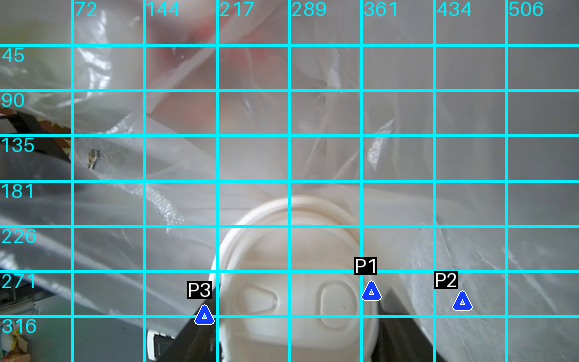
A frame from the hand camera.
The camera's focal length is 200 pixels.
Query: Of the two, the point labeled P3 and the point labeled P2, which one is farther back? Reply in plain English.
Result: Between the point labeled P3 and the point labeled P2, the greater distance from the camera belongs to the point labeled P2.
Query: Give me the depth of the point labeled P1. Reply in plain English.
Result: The depth of the point labeled P1 is 79mm.
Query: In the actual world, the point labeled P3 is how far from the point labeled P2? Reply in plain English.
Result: Going straight from the point labeled P3 to the point labeled P2 covers 289mm.
